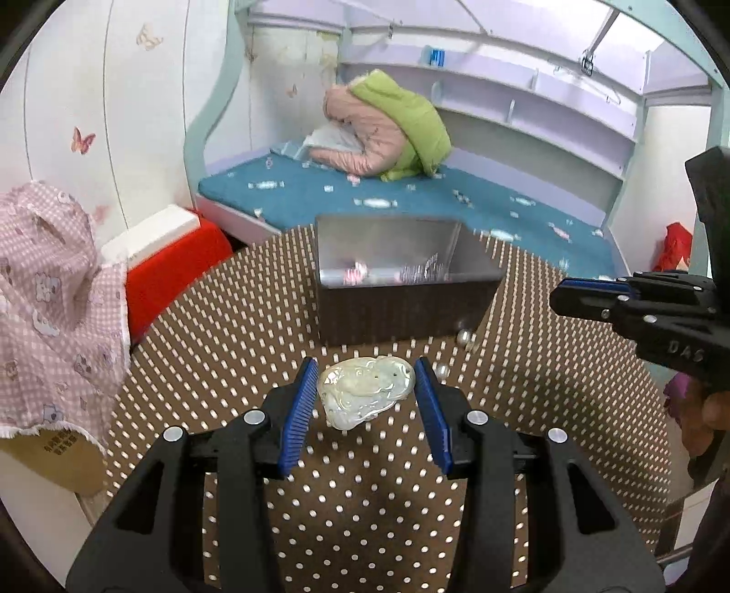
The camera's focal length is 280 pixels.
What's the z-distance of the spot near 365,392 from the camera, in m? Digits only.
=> 0.111
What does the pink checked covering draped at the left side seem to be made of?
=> Fabric
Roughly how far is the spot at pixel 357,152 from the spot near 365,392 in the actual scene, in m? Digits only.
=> 1.348
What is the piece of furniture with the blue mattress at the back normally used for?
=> Sleeping or lying on
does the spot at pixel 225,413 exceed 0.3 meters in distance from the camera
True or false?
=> false
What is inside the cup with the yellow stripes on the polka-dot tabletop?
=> There's no striped cup on the tabletop
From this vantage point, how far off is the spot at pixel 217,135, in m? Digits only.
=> 1.129
